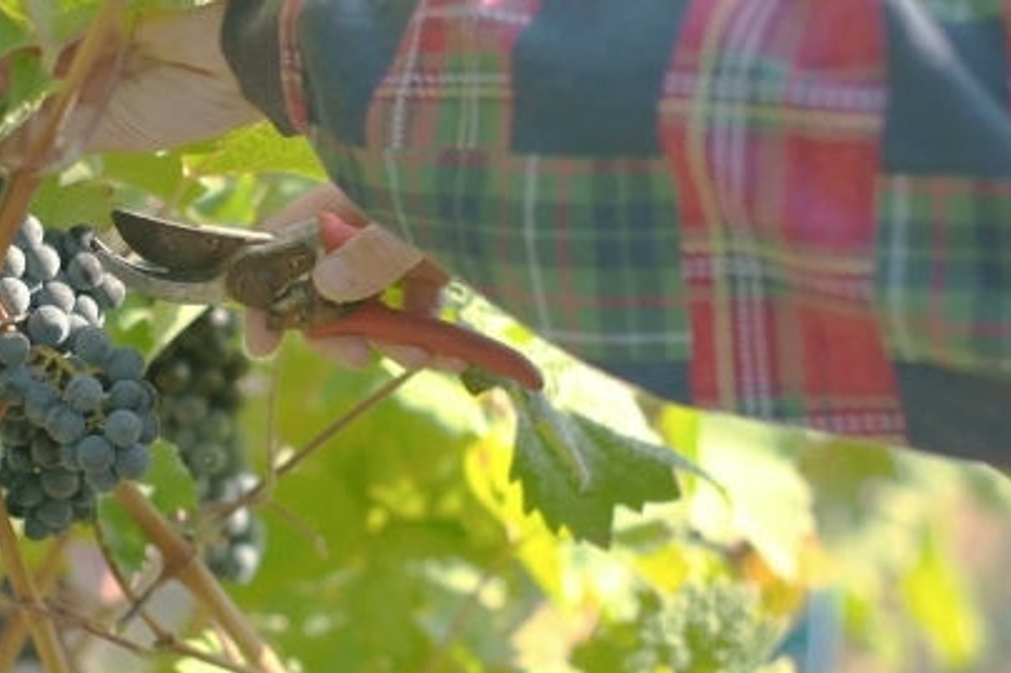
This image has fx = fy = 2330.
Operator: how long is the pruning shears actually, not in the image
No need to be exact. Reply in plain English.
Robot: Around 20 cm long.
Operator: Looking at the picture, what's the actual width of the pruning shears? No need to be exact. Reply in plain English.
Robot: Approximately 5 cm.
